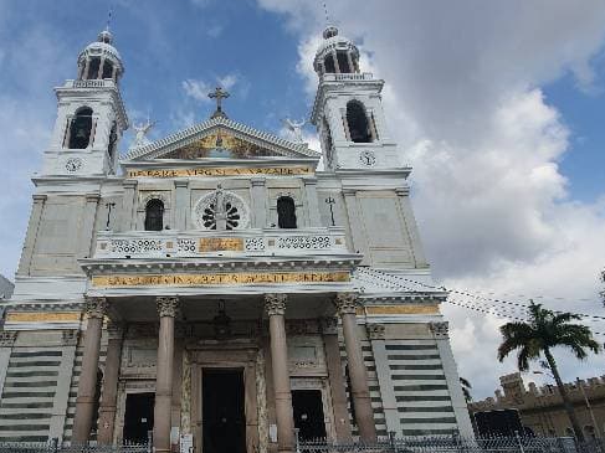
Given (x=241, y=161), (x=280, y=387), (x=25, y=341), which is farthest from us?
(x=241, y=161)

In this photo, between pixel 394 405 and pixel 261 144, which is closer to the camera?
pixel 394 405

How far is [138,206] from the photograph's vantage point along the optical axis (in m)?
22.8

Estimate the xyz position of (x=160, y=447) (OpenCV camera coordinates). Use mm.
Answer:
(-4265, 6638, 14942)

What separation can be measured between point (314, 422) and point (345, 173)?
11763mm

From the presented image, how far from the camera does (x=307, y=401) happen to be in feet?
66.7

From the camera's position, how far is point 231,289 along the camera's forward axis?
57.5 ft

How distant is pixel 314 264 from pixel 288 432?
5595 millimetres

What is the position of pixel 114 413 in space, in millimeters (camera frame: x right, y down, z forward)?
(-6481, 6491, 16931)

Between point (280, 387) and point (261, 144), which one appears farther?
point (261, 144)

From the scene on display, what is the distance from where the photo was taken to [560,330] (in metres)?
30.1

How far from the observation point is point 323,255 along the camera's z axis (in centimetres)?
1835

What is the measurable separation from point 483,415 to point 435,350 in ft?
40.4

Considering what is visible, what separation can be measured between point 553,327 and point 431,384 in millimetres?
12239

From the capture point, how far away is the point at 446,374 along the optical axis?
21.6 meters

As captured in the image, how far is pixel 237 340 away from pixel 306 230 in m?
5.34

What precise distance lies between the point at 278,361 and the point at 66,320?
9716mm

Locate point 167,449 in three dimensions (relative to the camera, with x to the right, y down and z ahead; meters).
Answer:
(-4.11, 6.75, 15.07)

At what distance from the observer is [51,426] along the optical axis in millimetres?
18419

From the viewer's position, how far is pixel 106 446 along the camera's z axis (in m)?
14.5

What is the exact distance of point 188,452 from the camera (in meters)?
16.5

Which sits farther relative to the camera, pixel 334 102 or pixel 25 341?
pixel 334 102

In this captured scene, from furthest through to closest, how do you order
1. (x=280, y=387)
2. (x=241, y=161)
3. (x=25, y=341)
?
(x=241, y=161)
(x=25, y=341)
(x=280, y=387)
